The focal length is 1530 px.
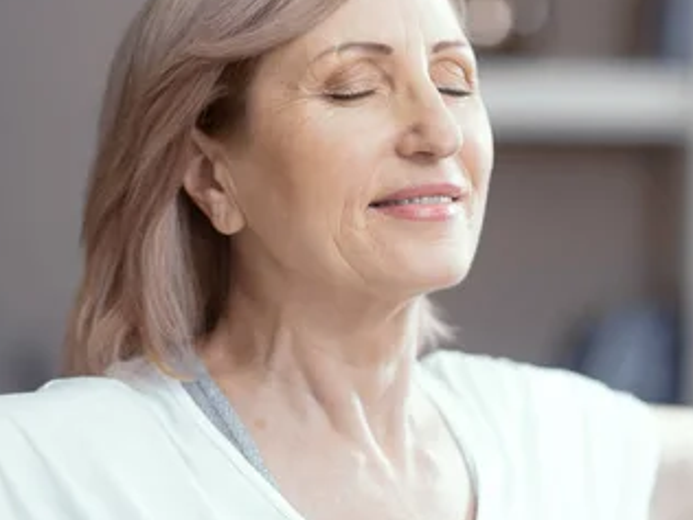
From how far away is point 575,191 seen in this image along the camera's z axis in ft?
8.64

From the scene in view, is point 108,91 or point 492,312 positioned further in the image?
point 492,312

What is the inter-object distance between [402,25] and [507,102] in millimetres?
1359

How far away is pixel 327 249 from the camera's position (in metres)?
1.02

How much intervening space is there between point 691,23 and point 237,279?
1483 mm

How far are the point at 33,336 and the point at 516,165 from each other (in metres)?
0.88

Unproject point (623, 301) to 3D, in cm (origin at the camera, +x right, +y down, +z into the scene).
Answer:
(48, 7, 264)

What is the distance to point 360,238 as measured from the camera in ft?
3.32

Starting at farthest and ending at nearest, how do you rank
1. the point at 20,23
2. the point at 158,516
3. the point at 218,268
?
the point at 20,23 → the point at 218,268 → the point at 158,516

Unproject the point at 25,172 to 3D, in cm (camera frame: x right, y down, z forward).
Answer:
(-54, -15, 262)

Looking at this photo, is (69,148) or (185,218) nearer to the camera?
(185,218)

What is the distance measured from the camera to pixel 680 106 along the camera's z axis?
2383 millimetres

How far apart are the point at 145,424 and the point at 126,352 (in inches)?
3.8

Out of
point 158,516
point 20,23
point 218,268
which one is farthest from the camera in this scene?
point 20,23

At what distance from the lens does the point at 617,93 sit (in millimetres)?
2382

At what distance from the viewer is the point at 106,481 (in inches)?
38.4

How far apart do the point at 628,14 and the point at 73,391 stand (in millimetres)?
1811

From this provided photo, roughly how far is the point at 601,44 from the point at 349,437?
1.67m

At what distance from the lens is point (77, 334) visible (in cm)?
111

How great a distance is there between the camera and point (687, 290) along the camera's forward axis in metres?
2.44

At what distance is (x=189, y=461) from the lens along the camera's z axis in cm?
101

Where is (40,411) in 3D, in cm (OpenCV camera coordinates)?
(-20, 10, 98)

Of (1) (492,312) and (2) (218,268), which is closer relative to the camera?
(2) (218,268)
